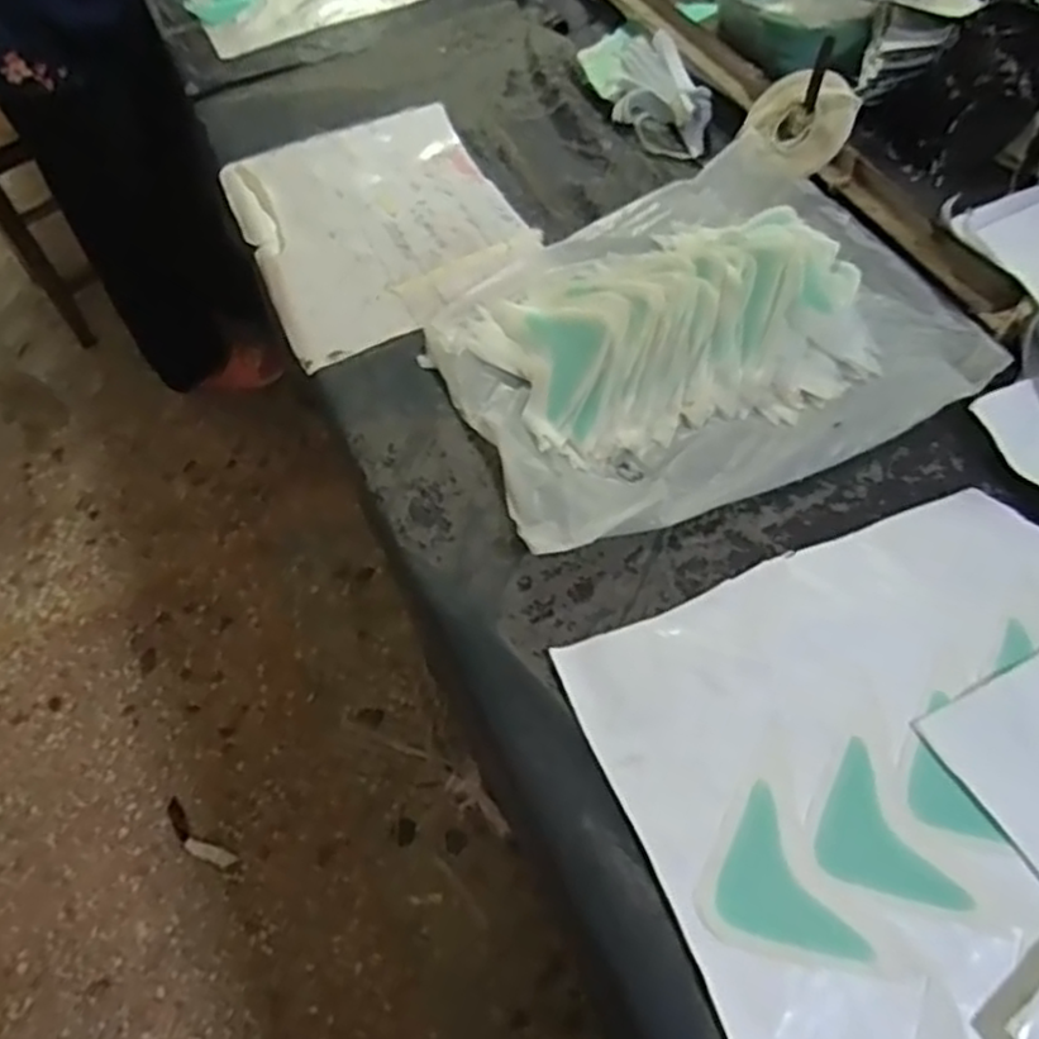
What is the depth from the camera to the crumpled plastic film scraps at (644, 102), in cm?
105.8
